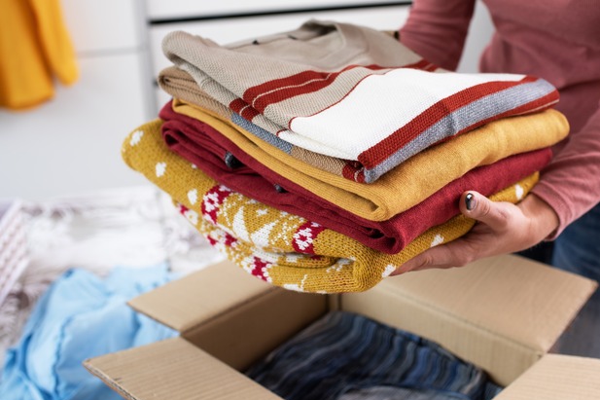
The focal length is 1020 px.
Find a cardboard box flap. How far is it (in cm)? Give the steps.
Pixel: (501, 296)
Opposite edges: (343, 296), (581, 306)
Apparent size = √((581 − 343)² + (306 − 296)²) = 238 px
True size ≈ 26.5 cm
Distance from the camera = focal length × true size ÷ apparent size = 1020 × 26.5 ÷ 238 = 113.6 cm
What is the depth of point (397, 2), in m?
2.57
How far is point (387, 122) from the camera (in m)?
0.85
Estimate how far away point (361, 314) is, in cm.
125.6
